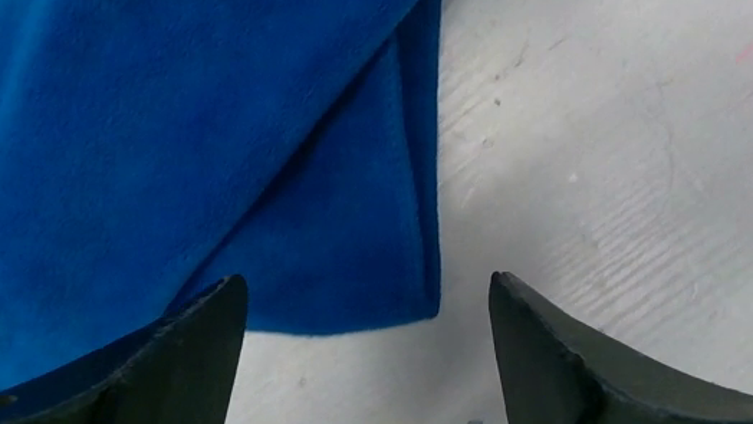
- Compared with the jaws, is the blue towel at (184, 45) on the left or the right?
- left
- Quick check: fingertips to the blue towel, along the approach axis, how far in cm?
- 6.2 cm
